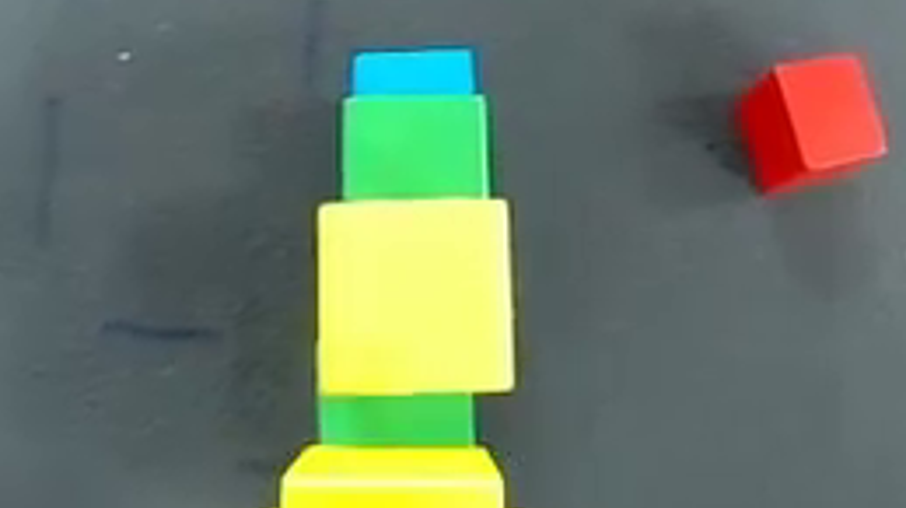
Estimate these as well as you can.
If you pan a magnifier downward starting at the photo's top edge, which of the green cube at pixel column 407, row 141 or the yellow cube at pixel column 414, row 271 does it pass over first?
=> the green cube
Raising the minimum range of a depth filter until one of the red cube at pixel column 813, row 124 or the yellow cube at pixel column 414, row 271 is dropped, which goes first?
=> the yellow cube
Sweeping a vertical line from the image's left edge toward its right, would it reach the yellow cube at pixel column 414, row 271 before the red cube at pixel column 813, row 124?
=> yes
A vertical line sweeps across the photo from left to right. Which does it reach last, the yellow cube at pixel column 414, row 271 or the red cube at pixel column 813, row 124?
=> the red cube
